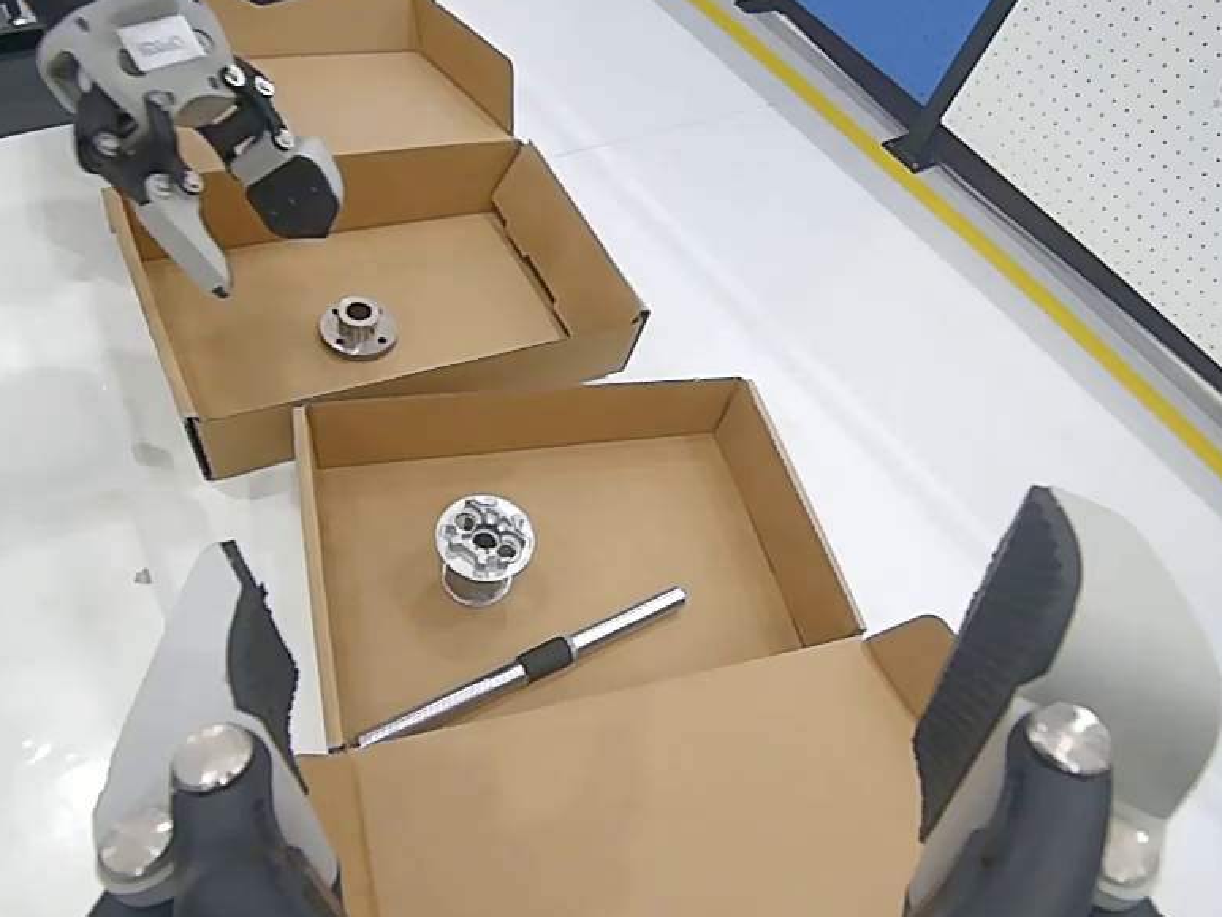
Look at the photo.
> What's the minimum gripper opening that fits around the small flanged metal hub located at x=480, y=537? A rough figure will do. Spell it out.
five centimetres
